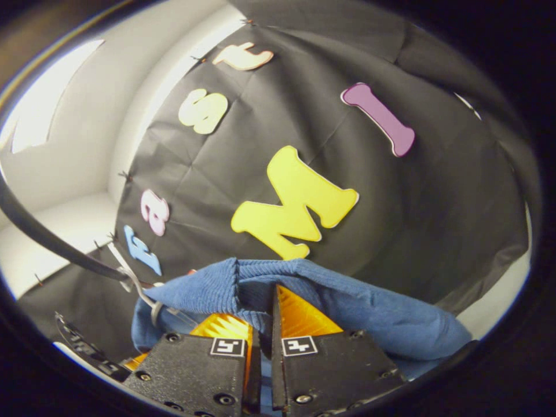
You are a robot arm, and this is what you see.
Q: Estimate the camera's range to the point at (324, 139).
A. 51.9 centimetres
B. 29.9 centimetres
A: A.
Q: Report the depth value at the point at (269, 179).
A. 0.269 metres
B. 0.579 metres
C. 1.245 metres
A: B.
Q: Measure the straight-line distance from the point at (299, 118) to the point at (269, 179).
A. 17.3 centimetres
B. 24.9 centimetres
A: B.
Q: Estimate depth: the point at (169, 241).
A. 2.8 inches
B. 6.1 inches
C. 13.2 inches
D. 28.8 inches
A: D.
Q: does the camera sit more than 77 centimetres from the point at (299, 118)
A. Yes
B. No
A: B.
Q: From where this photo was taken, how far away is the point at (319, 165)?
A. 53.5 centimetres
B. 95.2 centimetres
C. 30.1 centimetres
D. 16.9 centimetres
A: A.
